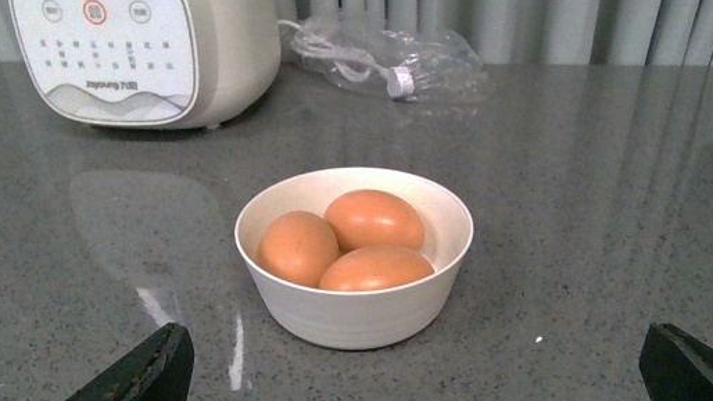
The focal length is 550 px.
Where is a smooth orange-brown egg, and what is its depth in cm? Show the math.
Location: (368, 218)
Edges: (328, 220), (421, 218)
Size in pixels = √((421 − 328)² + (220 − 218)²) = 93 px
True size ≈ 5.1 cm
Distance = focal length × true size ÷ size in pixels = 550 × 5.1 ÷ 93 = 30.2 cm
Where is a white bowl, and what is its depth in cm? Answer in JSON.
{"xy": [340, 319], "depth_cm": 24.3}
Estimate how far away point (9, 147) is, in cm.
48.9
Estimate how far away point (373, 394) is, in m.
0.244
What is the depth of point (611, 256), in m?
0.333
